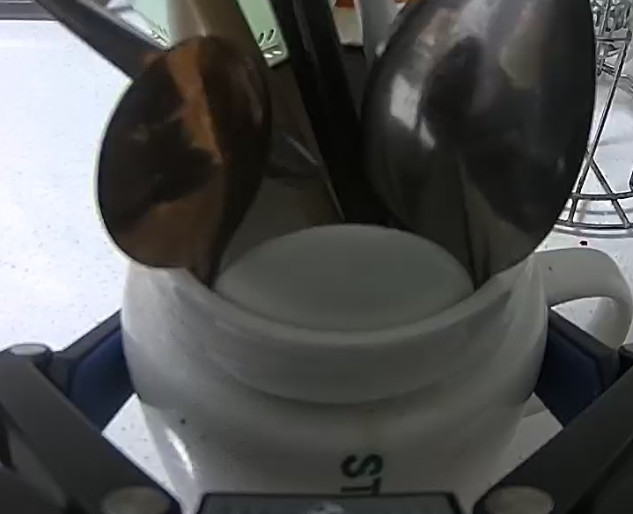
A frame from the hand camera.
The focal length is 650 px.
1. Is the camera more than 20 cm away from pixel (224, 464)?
no
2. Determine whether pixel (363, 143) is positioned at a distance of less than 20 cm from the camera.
yes
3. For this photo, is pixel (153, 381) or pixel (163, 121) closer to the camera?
I'd say pixel (163, 121).
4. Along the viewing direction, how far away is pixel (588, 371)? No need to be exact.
That's 10 cm.
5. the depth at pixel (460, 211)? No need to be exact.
Around 8 cm.
